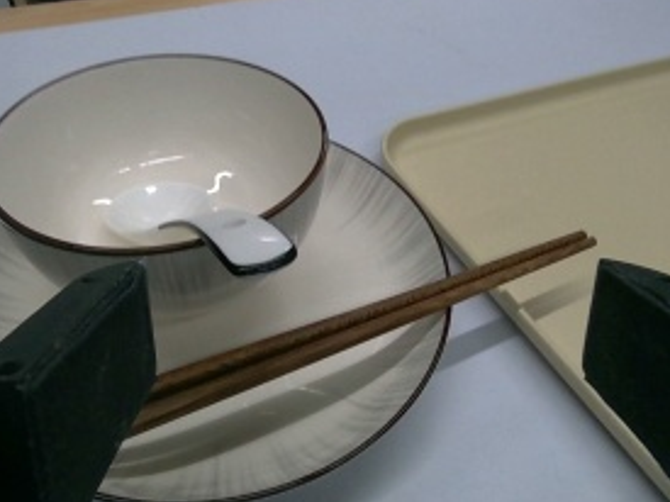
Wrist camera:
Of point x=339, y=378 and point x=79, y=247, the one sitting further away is point x=339, y=378.
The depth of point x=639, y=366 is 8.2 cm.
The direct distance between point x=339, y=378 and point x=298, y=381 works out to 1.5 cm.
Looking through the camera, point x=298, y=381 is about 19.4 cm away.
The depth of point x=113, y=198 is 21.1 cm.
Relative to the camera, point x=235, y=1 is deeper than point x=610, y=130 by 13.0 cm.
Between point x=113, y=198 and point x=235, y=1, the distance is 32.4 cm.
